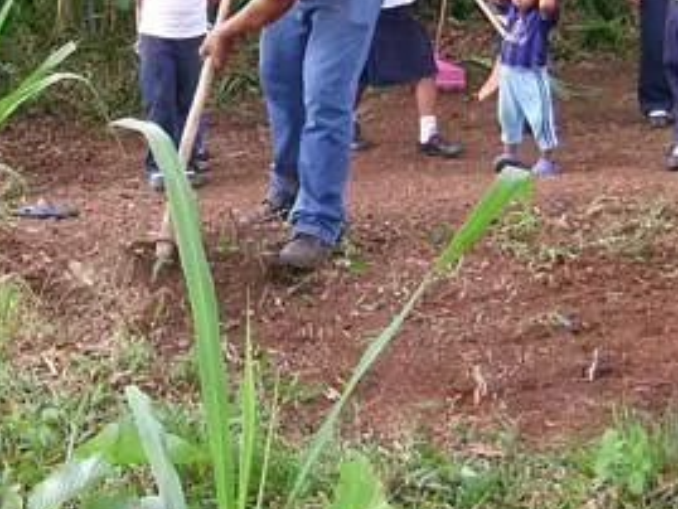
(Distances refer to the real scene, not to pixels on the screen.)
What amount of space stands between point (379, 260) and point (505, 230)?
0.45 metres

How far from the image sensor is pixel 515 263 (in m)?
4.76

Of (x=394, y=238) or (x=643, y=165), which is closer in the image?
(x=394, y=238)

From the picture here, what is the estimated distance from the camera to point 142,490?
3133mm

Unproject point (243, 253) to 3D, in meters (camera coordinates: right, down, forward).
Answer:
(-0.32, 0.00, 4.84)

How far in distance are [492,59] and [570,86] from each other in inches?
19.7

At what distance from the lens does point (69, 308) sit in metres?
4.40

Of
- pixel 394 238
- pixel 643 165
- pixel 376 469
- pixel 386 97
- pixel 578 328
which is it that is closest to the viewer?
pixel 376 469

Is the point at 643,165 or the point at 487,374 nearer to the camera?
the point at 487,374

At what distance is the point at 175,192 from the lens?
6.26 feet

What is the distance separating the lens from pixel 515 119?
6.42 metres

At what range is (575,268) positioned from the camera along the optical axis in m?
4.71

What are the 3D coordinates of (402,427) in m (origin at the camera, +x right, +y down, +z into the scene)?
(0.15, 0.42, 3.64)

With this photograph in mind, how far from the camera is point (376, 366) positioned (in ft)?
13.2

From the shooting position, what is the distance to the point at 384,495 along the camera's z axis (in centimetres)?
306

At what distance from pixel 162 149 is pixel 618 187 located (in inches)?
158

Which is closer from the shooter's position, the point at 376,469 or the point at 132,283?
the point at 376,469

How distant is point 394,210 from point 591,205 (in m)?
0.77

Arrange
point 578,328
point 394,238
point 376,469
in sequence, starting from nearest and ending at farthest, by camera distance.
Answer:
point 376,469
point 578,328
point 394,238

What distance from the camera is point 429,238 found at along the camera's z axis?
5.12m

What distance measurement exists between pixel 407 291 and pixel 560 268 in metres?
0.50

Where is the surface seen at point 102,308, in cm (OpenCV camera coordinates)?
(-71, 16, 435)

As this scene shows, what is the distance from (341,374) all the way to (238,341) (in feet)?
1.29
